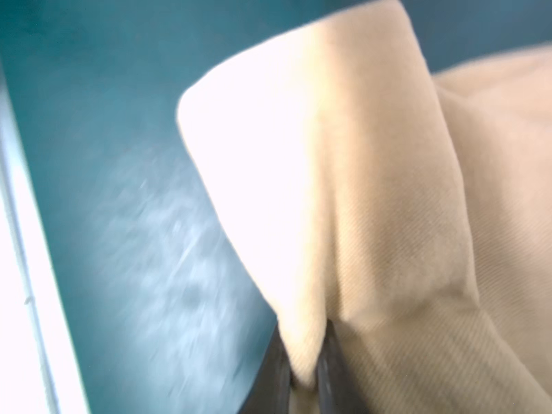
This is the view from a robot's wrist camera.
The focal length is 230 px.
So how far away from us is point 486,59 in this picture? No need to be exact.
About 12 centimeters
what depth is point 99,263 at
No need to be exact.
About 12 centimeters
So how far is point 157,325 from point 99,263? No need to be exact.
About 4 centimeters
